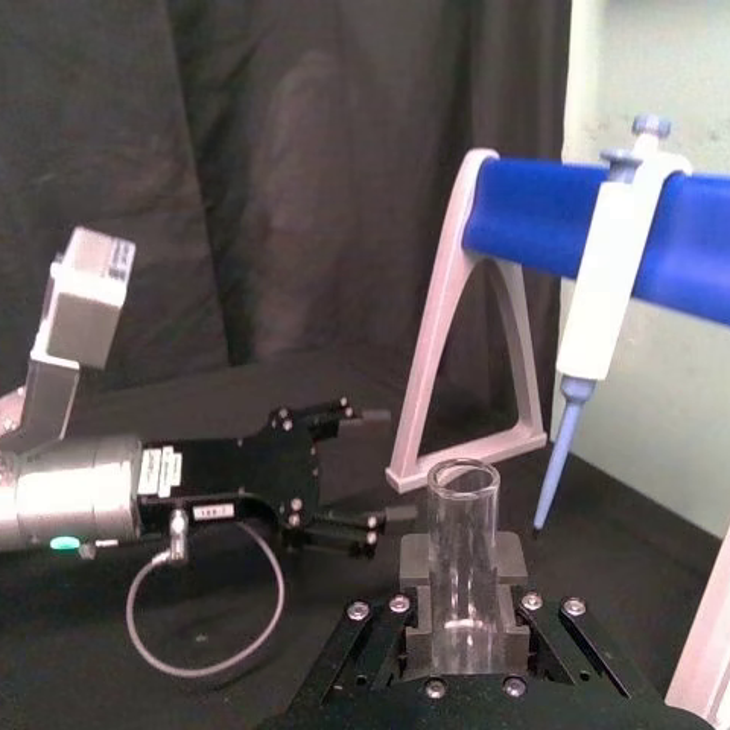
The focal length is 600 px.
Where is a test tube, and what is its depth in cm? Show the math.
Position in the image: (464, 485)
Edge pixels: (428, 566), (495, 565)
Span in pixels = sqrt((495 - 428)^2 + (566 - 565)^2) = 67 px
True span: about 1.6 cm
Depth = focal length * true span / span in pixels = 600 * 1.6 / 67 = 14.3 cm
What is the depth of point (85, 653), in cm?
36.0
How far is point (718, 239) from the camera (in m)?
0.290
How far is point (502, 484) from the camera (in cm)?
53.2
